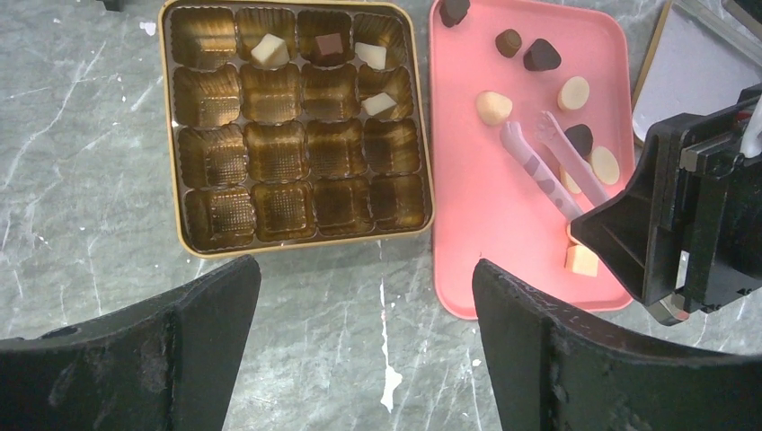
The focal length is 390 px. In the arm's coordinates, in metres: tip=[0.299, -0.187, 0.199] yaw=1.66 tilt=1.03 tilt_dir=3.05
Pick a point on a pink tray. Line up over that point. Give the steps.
Pink tray: at (499, 224)
Where the gripper would land: (309, 263)
Error right in the image ≈ 0.175 m
Error up in the image ≈ 0.040 m
Image right, in the arm's axes = (cos(yaw), sin(yaw)) = (cos(1.66), sin(1.66)) = (-0.089, 0.996)
Image up, in the arm's axes = (-sin(yaw), cos(yaw)) = (-0.996, -0.089)
Move = error right × image right + error up × image up = 0.175 × (-0.089, 0.996) + 0.040 × (-0.996, -0.089) = (-0.055, 0.171) m
New position = tip + move = (0.299, -0.187) + (-0.055, 0.171) = (0.244, -0.016) m
Distance to move = √((-0.055)² + 0.171²) = 0.180 m
Lined up already (within 0.02 m)? 0.180 ≥ 0.02, so no
